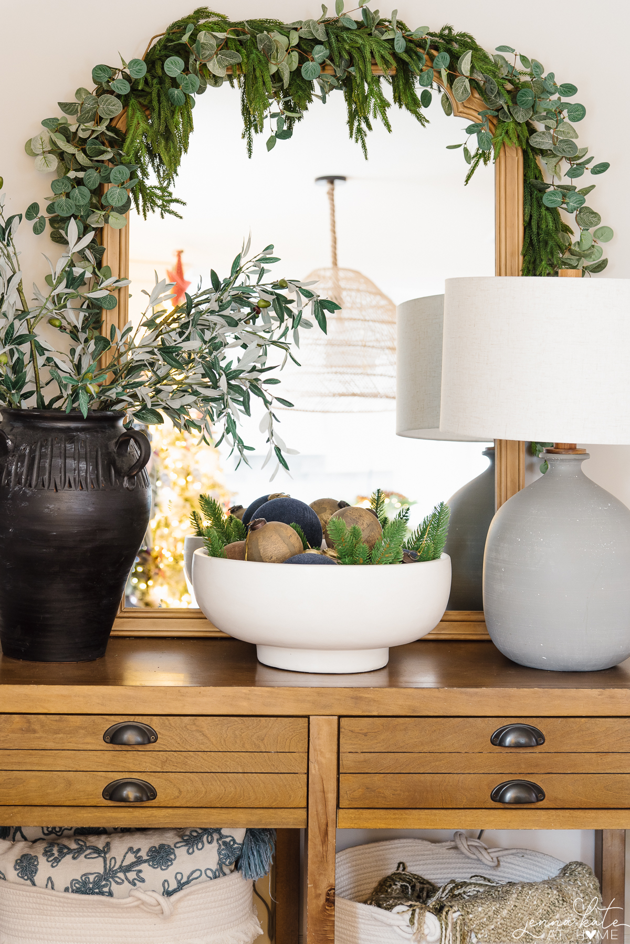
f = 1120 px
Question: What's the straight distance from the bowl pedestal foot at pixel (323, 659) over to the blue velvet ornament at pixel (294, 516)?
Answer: about 21 centimetres

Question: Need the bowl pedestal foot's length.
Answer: about 18 centimetres

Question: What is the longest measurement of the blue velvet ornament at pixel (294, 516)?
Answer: about 11 centimetres

